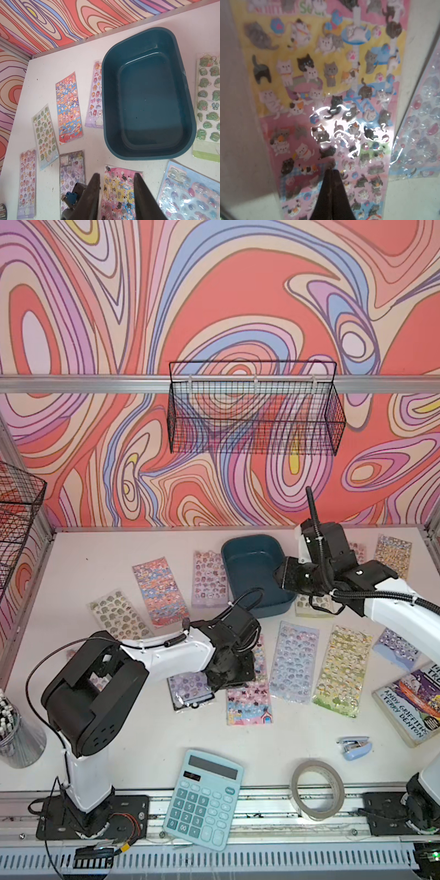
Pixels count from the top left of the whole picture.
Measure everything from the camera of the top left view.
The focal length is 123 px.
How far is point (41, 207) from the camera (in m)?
0.38
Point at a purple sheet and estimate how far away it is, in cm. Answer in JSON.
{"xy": [94, 95], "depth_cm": 38.2}
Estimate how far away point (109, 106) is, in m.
0.30
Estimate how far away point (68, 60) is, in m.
0.48
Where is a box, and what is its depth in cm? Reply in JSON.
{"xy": [147, 106], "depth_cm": 29.8}
